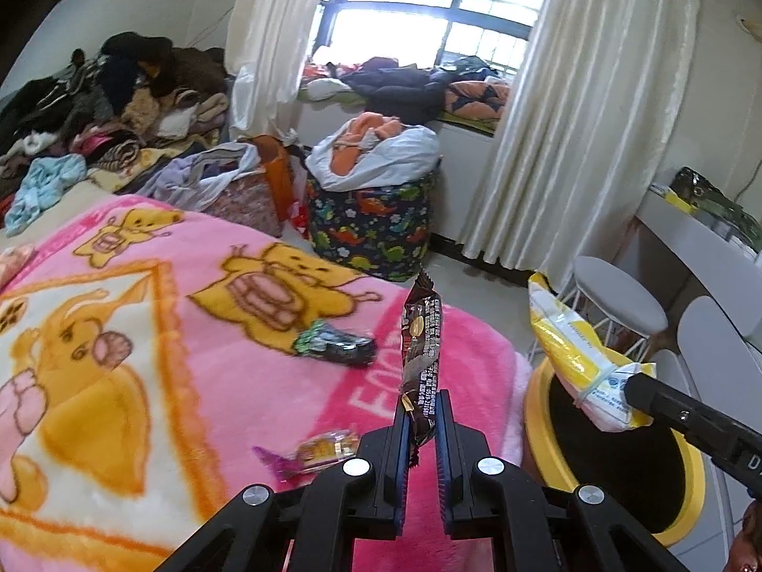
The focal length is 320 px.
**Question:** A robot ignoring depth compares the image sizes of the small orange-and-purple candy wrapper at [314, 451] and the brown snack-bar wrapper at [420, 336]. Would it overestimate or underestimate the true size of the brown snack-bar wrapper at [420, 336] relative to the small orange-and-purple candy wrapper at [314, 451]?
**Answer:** Overestimate.

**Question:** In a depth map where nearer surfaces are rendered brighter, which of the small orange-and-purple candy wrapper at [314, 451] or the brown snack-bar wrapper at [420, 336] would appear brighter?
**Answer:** The brown snack-bar wrapper.

